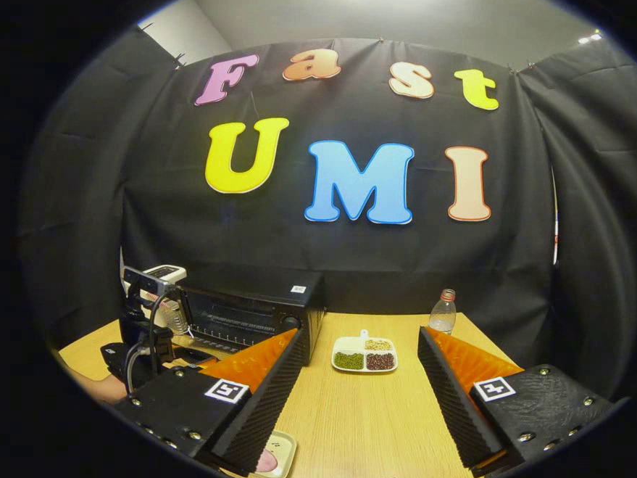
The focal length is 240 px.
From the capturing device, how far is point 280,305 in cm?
42.8

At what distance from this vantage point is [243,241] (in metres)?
0.748

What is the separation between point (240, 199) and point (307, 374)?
61.6cm

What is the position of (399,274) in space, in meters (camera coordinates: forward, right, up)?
(0.680, 0.249, -0.127)

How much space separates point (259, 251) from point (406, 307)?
0.520m

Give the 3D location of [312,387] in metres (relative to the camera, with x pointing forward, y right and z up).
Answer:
(0.381, -0.028, -0.339)

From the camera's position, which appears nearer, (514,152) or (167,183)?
(514,152)

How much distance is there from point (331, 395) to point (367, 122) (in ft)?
2.811

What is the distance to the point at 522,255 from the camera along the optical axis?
23.12 inches

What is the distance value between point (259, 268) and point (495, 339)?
89.7 cm

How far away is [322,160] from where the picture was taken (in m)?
0.694

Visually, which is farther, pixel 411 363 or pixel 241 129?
pixel 241 129

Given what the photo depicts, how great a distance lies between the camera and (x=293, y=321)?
427mm

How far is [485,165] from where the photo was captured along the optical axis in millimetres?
616

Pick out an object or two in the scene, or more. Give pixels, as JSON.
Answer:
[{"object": "oven", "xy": [256, 316]}]

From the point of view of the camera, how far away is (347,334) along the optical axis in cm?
59.7

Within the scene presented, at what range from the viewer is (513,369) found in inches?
2.49
